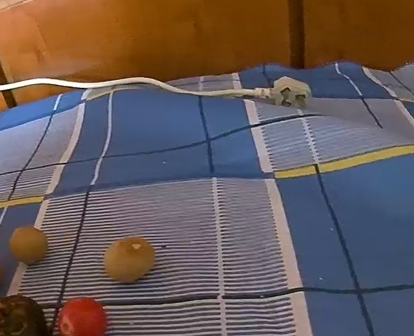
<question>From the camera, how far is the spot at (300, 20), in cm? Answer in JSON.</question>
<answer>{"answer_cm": 44.2}</answer>
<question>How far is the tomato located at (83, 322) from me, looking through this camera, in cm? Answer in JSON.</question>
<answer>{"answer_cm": 16.1}</answer>
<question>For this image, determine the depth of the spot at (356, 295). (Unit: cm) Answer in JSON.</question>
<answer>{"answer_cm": 18.3}</answer>
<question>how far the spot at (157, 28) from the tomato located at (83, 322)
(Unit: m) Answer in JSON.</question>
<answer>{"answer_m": 0.377}</answer>
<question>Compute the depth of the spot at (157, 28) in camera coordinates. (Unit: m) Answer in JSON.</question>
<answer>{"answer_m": 0.444}</answer>
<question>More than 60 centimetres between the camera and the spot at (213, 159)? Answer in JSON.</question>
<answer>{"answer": false}</answer>
